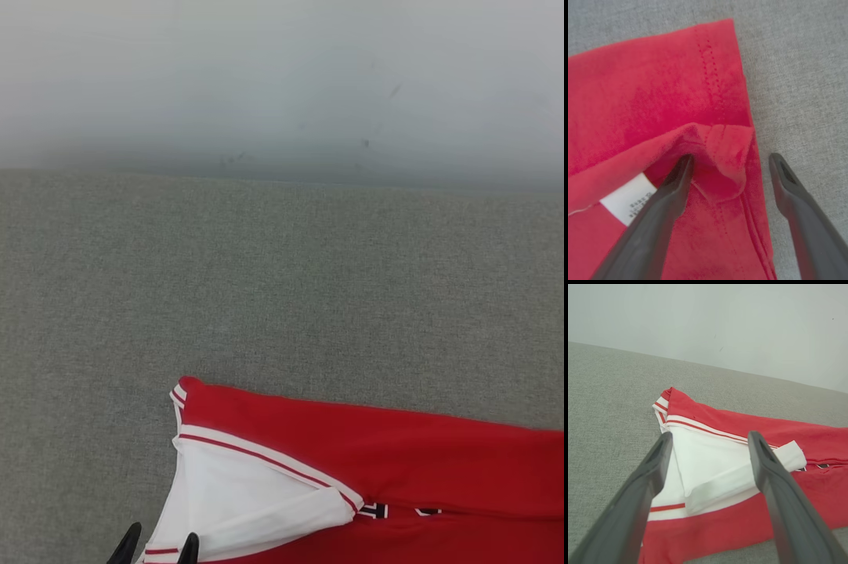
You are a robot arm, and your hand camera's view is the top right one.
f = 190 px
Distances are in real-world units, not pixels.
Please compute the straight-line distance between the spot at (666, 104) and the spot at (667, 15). 0.046 m
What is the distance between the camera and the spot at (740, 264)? 0.096 m
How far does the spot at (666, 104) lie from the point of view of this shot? 0.096 m
